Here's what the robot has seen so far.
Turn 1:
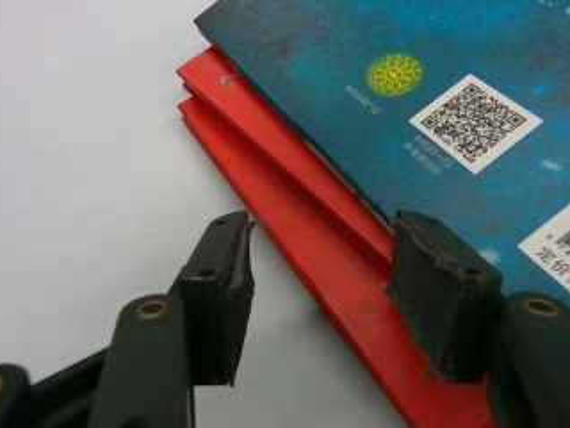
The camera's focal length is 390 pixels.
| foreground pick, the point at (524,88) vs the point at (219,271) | the point at (219,271) |
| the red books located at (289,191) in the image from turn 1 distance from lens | 133 millimeters |
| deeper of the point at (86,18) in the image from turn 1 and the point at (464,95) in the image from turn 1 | the point at (86,18) in the image from turn 1 |
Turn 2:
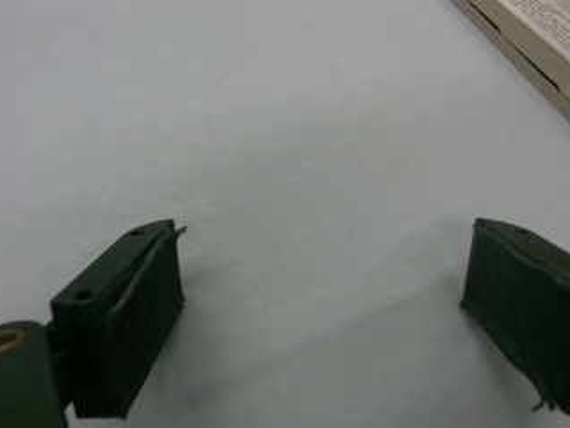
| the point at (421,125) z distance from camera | 132 millimeters |
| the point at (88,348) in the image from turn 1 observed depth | 139 millimeters |
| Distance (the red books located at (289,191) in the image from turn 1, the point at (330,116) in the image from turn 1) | 28 millimeters |
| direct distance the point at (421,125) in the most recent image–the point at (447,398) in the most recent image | 85 millimeters |
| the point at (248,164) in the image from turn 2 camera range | 125 millimeters |
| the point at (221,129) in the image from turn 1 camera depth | 162 millimeters |
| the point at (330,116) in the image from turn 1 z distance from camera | 125 millimeters |
